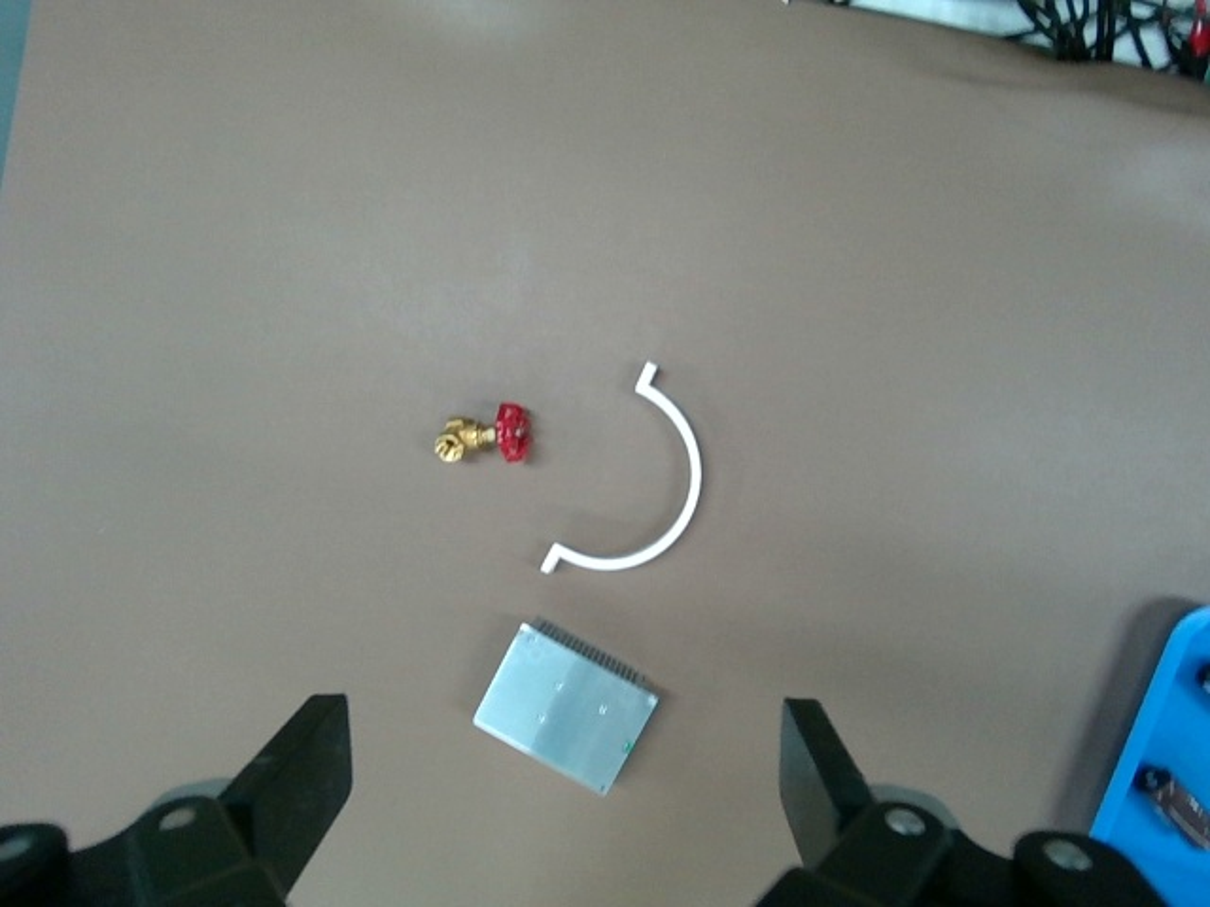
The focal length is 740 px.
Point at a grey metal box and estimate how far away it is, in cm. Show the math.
Location: (564, 703)
Opposite edges: (500, 667), (636, 742)
Span in the image = √((636 - 500)² + (742 - 667)²) = 155 px
Actual span ≈ 13.0 cm
Depth = focal length × actual span / span in the image = 740 × 13.0 / 155 = 62.1 cm
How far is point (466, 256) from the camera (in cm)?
64.4
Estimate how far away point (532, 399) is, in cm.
64.5
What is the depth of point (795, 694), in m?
0.633
